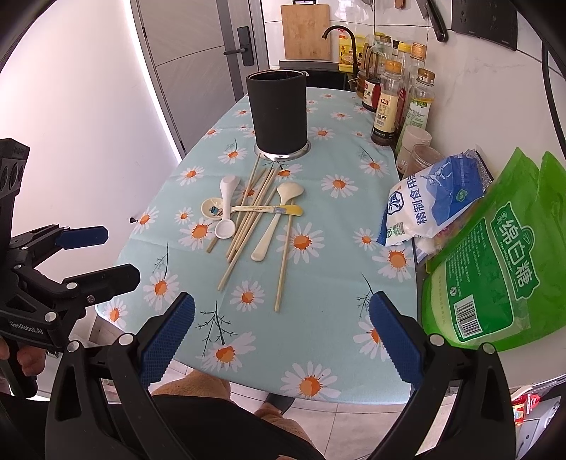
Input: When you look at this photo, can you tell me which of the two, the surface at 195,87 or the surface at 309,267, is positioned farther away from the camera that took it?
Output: the surface at 195,87
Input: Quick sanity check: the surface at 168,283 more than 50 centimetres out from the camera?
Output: no
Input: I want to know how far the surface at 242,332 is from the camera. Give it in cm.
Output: 23.1 centimetres
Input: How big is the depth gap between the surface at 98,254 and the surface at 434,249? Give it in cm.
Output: 87.2 centimetres
